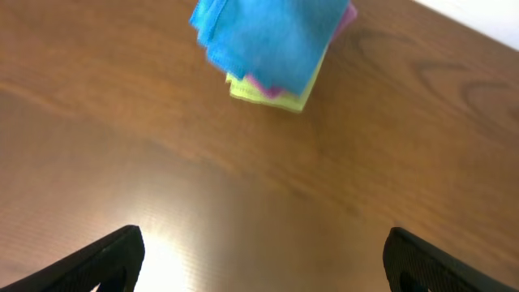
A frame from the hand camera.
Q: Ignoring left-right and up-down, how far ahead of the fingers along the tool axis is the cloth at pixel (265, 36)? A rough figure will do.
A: 23 centimetres
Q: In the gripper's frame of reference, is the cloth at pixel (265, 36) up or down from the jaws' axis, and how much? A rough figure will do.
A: up: 5 centimetres
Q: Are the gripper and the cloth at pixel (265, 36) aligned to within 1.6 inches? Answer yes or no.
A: no
